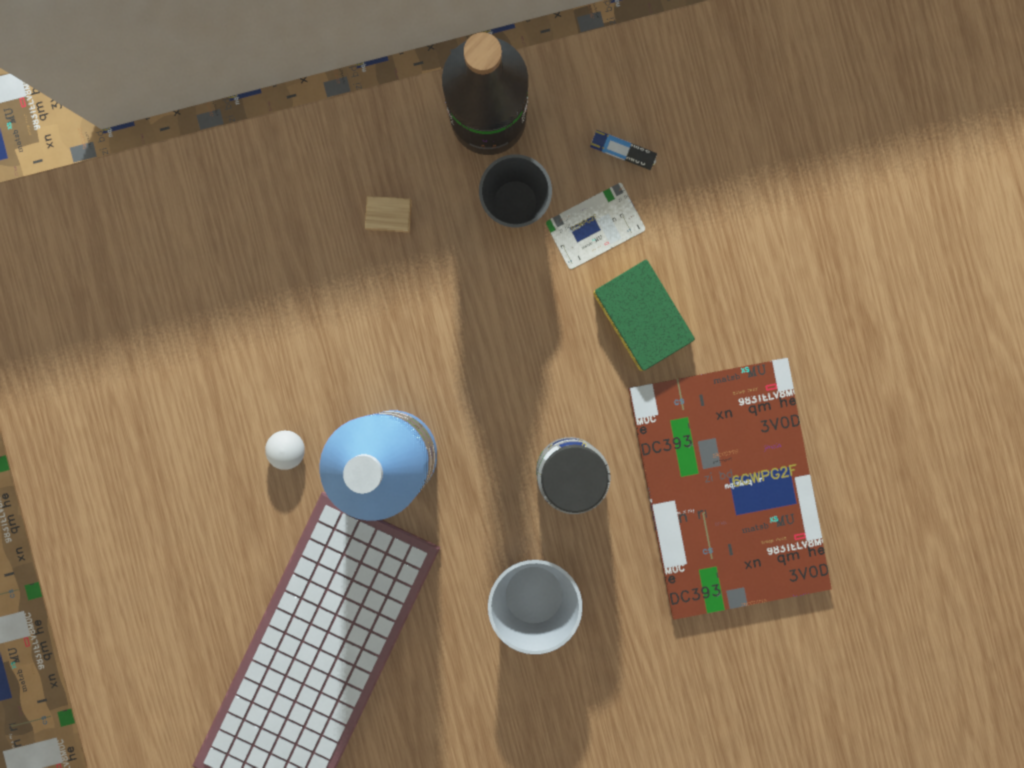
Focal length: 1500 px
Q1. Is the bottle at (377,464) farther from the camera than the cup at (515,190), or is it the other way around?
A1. The cup.

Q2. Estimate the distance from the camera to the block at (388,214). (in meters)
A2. Around 1.48 metres.

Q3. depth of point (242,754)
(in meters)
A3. Around 1.48 metres.

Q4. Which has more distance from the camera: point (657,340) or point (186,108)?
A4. Point (186,108).

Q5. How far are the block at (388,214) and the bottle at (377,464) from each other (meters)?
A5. Around 0.37 metres.

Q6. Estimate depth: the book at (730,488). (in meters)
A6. Around 1.48 metres.

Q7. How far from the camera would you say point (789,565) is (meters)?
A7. Around 1.48 metres.

